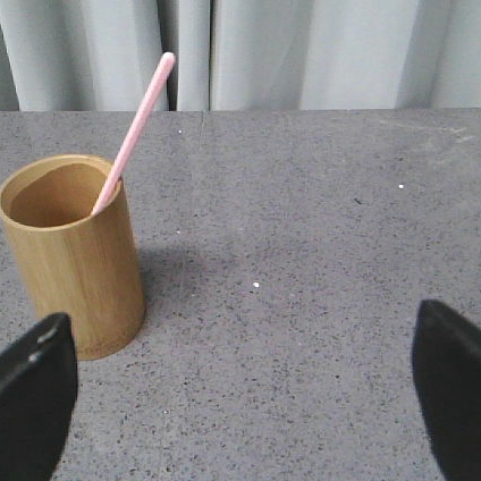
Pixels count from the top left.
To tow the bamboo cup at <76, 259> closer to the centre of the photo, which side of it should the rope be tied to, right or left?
right
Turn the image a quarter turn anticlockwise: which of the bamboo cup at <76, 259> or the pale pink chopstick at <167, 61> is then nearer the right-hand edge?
the bamboo cup
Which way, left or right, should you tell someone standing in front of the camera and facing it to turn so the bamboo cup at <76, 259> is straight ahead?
right
